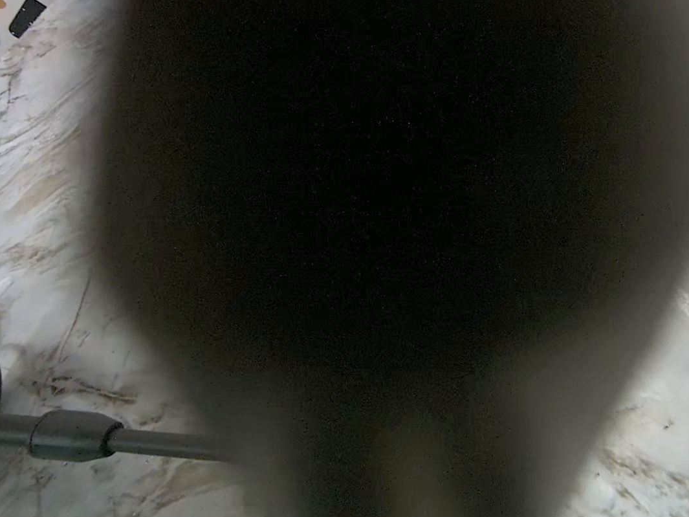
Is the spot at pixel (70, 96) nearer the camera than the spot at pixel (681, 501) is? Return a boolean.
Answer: false
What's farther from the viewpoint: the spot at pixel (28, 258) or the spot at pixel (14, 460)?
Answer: spot at pixel (28, 258)
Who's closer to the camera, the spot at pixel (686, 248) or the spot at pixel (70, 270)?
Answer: spot at pixel (686, 248)
